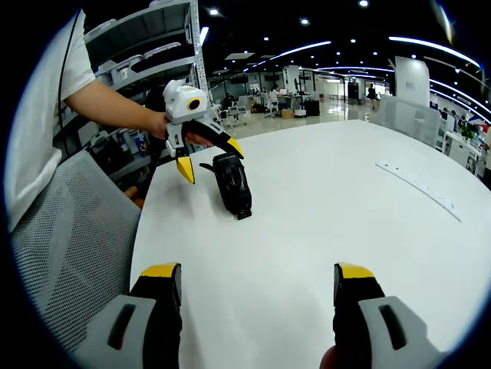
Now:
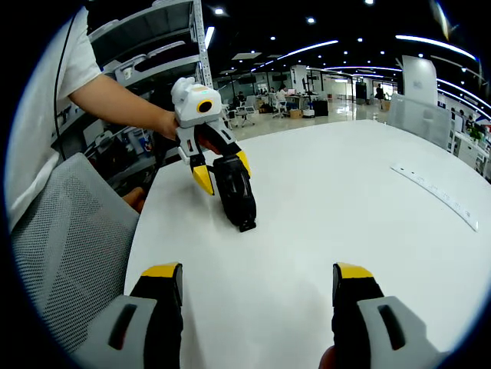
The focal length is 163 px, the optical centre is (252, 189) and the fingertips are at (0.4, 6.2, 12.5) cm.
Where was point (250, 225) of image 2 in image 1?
[247, 213]
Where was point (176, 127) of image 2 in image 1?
[166, 123]
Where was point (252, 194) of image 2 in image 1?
[247, 186]
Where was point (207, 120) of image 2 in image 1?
[195, 117]
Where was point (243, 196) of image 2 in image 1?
[240, 188]
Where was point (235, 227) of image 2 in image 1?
[234, 215]
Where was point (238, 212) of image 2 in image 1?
[236, 204]
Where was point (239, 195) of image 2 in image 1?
[237, 188]
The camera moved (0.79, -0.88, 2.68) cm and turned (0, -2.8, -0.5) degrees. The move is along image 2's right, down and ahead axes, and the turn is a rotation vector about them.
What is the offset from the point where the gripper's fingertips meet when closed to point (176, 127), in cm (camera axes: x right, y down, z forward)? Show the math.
Same point in image 1: (166, 123)
Lens distortion: too large to triangulate
Depth ≈ 26.4 cm
Right of the camera ≈ -14.3 cm
Down from the camera ≈ -11.6 cm
Offset = (right, down, depth) - fingertips = (-14.3, -11.6, 26.4) - (0.4, 6.2, 12.5) = (-14.7, -17.8, 13.9) cm
Between the fingers? no
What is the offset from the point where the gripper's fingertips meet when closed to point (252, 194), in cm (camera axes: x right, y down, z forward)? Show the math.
Same point in image 1: (247, 186)
Lens distortion: small
With the camera's turn undone = (247, 186) rotated by (0, 2.8, 0.5) degrees = (255, 186)
Shift in y = 186 - 194 = -8 px, too small to triangulate
Depth ≈ 21.8 cm
Right of the camera = (x - centre x) · depth / focal length = (252 - 252) · 21.8 / 163 = 0.0 cm
Down from the camera = (y - centre y) · depth / focal length = (194 - 189) · 21.8 / 163 = 0.7 cm
Offset = (right, down, depth) - fingertips = (0.0, 0.7, 21.8) - (0.4, 6.2, 12.5) = (-0.4, -5.5, 9.3) cm
Between the fingers? no
